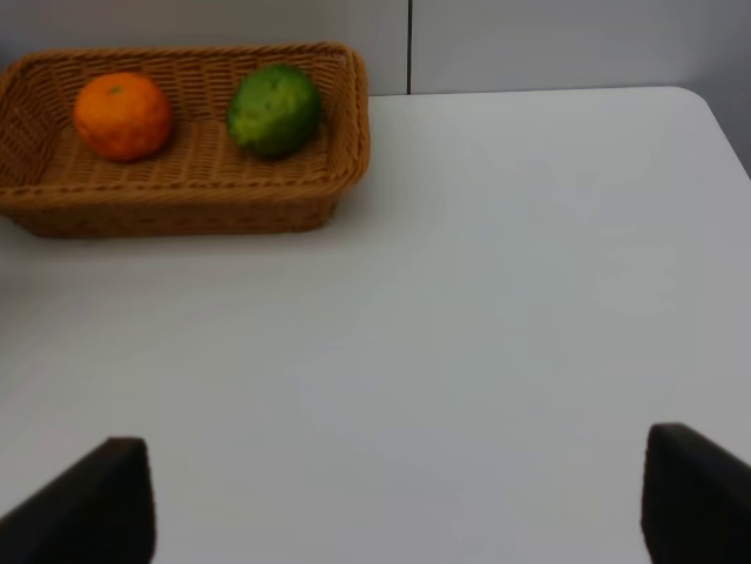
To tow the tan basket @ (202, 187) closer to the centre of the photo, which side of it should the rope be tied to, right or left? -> right
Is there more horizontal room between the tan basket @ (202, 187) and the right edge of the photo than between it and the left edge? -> yes
